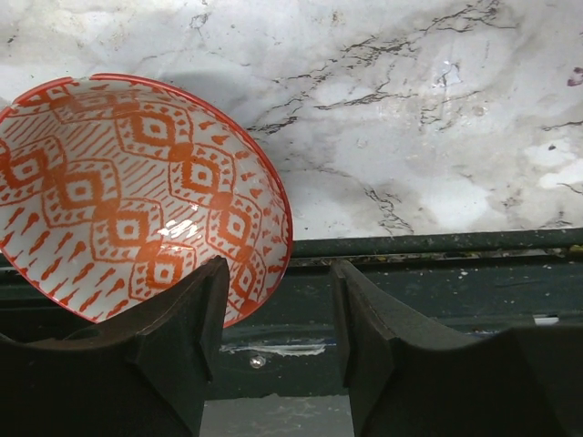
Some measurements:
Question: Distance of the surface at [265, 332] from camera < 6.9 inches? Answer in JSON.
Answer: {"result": false}

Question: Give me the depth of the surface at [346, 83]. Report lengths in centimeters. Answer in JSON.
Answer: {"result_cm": 16.3}

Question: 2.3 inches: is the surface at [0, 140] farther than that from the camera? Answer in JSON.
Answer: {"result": true}

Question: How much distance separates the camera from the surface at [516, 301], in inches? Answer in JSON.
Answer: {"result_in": 9.3}

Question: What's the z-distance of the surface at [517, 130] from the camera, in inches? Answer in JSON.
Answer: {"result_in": 6.9}

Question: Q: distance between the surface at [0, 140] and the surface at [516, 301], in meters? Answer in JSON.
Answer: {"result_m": 0.287}

